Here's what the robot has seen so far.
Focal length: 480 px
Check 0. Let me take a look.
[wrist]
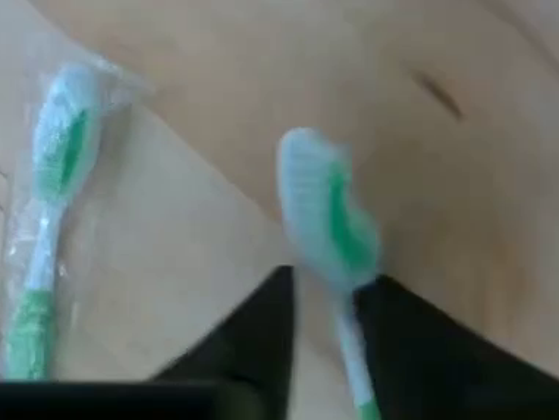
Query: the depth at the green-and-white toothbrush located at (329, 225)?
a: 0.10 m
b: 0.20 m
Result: a: 0.10 m
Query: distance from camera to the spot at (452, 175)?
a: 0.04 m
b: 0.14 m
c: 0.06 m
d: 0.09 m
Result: d: 0.09 m
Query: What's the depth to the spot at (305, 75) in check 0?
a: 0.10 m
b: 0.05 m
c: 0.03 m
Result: a: 0.10 m
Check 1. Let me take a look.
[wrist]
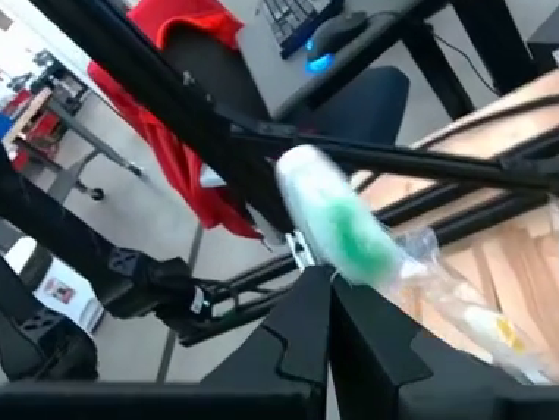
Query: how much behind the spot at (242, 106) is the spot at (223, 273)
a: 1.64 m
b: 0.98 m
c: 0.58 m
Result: b: 0.98 m
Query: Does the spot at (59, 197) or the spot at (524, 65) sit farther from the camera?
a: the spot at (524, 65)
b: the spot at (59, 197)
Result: b: the spot at (59, 197)
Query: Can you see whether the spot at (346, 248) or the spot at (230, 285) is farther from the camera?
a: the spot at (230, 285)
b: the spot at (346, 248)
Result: a: the spot at (230, 285)
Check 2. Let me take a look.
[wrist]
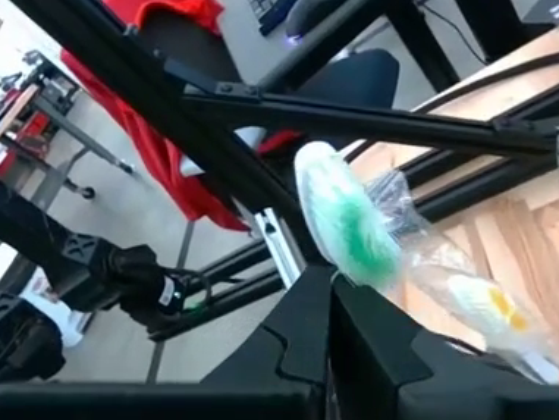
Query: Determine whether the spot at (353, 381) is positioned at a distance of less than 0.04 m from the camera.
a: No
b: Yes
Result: a: No
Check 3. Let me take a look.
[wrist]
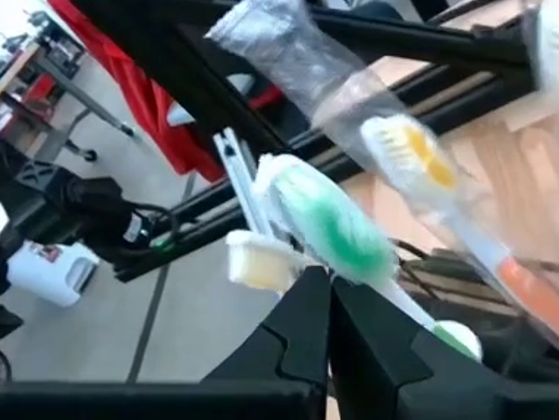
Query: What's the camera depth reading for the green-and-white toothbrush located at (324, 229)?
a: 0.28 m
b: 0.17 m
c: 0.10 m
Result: c: 0.10 m
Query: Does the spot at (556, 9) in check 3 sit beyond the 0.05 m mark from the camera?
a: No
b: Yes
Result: b: Yes
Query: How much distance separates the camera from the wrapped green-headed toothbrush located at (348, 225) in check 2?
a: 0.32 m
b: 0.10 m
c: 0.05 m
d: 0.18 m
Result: b: 0.10 m
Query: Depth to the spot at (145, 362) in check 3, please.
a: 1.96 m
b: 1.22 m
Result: a: 1.96 m
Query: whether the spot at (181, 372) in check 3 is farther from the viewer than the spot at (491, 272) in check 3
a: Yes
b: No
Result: a: Yes
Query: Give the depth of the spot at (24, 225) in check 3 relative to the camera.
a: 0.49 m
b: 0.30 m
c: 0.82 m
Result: a: 0.49 m
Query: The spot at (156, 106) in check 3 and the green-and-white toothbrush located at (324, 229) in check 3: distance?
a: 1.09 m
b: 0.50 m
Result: a: 1.09 m
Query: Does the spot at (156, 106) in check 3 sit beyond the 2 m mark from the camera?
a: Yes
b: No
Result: b: No
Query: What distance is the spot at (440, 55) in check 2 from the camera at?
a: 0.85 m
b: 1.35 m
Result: b: 1.35 m
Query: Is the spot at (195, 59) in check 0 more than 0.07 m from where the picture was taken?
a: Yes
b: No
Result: a: Yes
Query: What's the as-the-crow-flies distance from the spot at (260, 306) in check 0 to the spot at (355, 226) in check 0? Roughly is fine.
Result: 0.03 m
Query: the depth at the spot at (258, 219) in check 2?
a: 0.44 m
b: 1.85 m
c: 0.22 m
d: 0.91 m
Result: a: 0.44 m
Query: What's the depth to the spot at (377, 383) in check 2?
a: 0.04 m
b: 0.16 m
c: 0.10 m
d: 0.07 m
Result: d: 0.07 m
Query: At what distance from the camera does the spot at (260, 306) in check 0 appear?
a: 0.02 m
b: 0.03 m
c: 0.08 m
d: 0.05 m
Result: c: 0.08 m
